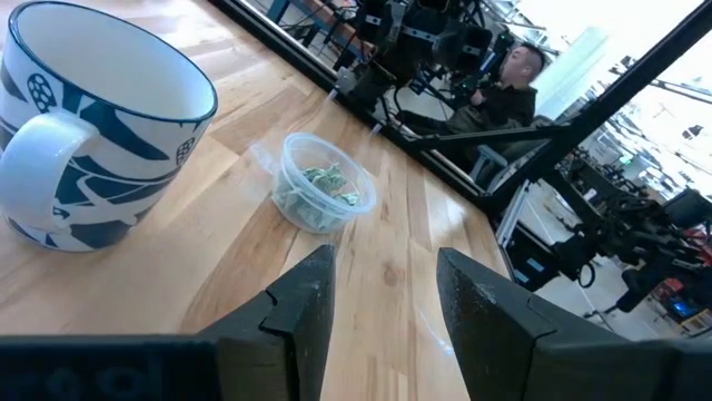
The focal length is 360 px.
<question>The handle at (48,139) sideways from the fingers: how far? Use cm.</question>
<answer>Approximately 12.9 cm to the left.</answer>
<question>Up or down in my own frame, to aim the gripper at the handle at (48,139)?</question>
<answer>You'd move up.</answer>
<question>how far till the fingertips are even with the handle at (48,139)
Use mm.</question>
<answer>About 39 mm, forward only.</answer>
